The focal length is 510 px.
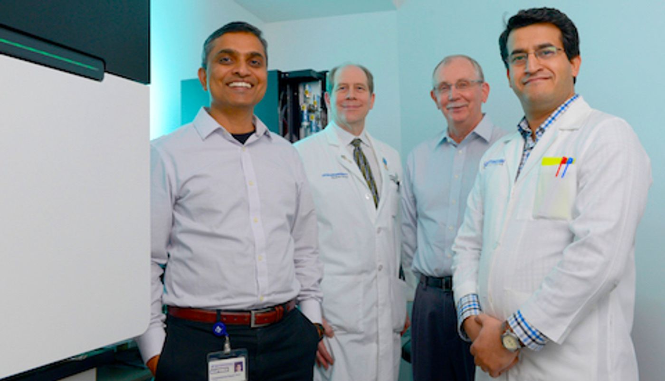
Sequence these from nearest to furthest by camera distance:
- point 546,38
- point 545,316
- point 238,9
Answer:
point 545,316 → point 546,38 → point 238,9

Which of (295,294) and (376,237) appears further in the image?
(376,237)

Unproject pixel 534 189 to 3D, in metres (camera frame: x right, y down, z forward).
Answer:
(0.60, 0.00, 1.51)

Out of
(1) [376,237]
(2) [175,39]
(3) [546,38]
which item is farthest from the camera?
(2) [175,39]

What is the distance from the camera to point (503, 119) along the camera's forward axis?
3.38m

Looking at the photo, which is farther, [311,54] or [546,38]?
[311,54]

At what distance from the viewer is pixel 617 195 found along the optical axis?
135 centimetres

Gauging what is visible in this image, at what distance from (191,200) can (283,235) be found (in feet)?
1.05

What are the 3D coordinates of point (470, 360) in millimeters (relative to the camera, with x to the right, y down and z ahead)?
(585, 720, 2172)

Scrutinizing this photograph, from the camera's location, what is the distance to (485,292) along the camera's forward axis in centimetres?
159

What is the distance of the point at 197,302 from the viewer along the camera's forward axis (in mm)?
1519

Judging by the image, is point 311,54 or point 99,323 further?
point 311,54

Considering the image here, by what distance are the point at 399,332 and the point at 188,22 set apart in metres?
2.27

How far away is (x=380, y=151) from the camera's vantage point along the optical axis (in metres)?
2.62

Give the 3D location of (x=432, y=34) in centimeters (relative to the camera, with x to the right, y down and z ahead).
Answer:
(73, -114, 374)

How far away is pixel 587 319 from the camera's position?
1.39 meters

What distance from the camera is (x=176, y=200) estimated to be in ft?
5.27

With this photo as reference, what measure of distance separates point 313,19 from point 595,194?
10.5 ft

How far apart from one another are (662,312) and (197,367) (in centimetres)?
215

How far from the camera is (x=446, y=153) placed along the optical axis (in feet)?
8.25

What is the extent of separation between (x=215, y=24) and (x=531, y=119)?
97.4 inches

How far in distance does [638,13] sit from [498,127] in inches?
37.6

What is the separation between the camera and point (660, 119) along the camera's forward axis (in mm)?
2469
